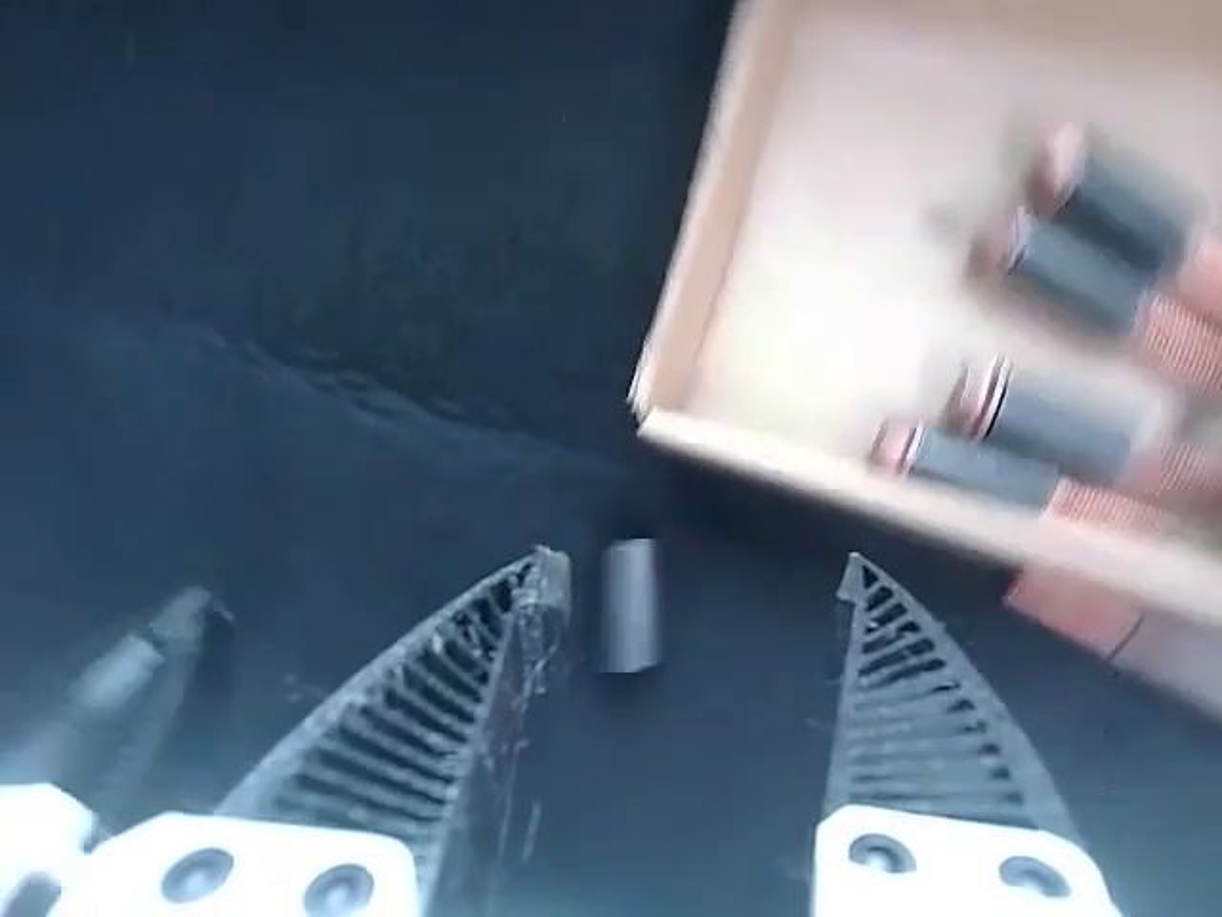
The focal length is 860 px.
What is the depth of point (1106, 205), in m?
0.24
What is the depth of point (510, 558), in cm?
27.5
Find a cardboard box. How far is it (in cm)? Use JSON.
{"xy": [692, 285], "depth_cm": 24.1}
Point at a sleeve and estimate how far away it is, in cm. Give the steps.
Position in the image: (631, 606)
Edge pixels: (631, 539), (631, 673)
Size in pixels = 673 - 539 = 134 px
True size ≈ 3.8 cm
Distance = focal length * true size / size in pixels = 860 * 3.8 / 134 = 24.4 cm
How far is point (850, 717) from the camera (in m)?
0.10
